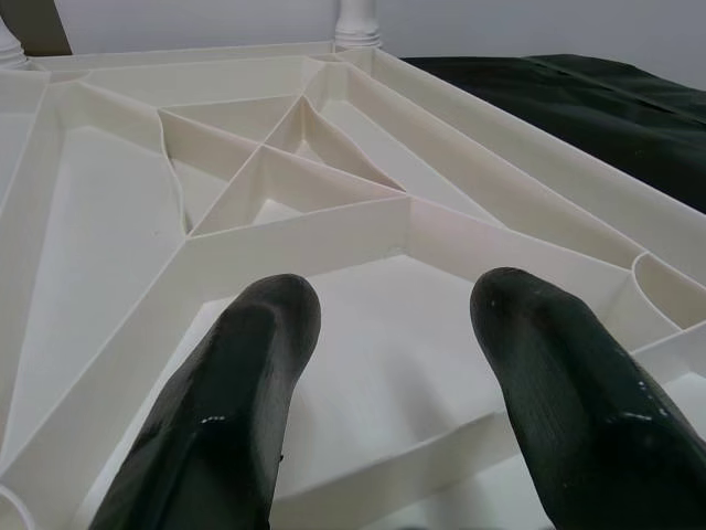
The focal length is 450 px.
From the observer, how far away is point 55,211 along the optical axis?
9.36 inches

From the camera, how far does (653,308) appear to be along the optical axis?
0.533 feet

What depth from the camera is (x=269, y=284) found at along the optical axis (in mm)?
94

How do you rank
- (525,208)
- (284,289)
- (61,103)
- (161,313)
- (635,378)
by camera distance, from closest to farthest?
(635,378) < (284,289) < (161,313) < (525,208) < (61,103)

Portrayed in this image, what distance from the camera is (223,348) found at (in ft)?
0.220

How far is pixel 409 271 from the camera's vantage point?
0.215m

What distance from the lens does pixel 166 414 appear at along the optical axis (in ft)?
0.198

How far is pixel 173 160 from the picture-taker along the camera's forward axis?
0.932 ft

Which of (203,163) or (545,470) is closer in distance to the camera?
(545,470)

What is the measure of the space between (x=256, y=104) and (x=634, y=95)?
1.170ft

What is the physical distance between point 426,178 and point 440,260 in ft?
0.328

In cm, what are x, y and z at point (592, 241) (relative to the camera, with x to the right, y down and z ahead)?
(10.8, -1.0, 20.3)

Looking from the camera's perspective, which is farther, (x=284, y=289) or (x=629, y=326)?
(x=629, y=326)

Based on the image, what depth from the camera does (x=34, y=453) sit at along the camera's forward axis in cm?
10.9

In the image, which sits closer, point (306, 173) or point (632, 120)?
point (306, 173)

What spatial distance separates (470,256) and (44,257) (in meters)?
0.198

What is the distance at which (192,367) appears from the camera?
66 mm

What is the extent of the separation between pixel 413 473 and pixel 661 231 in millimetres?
174

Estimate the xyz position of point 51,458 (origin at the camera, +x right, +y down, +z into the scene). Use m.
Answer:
(-0.078, 0.050, 0.114)

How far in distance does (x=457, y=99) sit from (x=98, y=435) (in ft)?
1.019

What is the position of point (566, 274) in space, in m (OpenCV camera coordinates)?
(0.087, 0.004, 0.184)

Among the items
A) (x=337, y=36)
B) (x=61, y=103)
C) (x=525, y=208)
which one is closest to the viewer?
(x=525, y=208)

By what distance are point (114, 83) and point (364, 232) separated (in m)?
0.269
